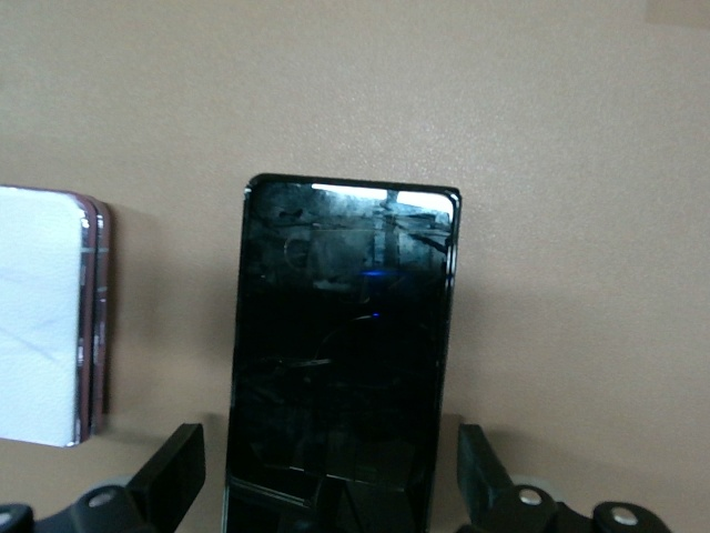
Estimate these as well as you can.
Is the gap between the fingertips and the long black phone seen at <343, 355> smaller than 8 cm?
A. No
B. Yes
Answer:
B
